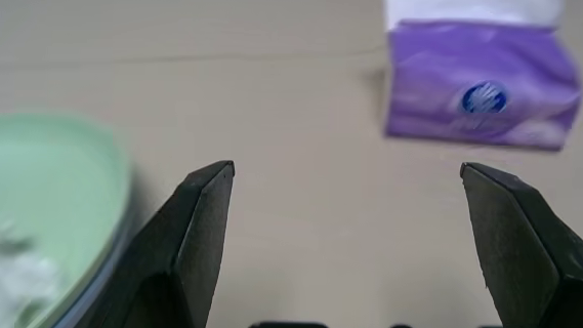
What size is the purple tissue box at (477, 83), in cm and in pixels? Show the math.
Physical size ≈ 11.6 cm
Opposite edges: (389, 77), (580, 90)
Size in pixels = √((580 − 389)² + (90 − 77)²) = 191 px
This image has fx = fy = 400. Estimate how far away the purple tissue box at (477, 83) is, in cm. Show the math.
Depth = focal length × physical size ÷ size in pixels = 400 × 11.6 ÷ 191 = 24.3 cm
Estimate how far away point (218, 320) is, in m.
0.17
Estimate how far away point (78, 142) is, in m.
0.23
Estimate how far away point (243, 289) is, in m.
0.18
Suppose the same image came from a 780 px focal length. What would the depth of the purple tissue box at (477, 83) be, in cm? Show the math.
Depth = focal length × physical size ÷ size in pixels = 780 × 11.6 ÷ 191 = 47.4 cm
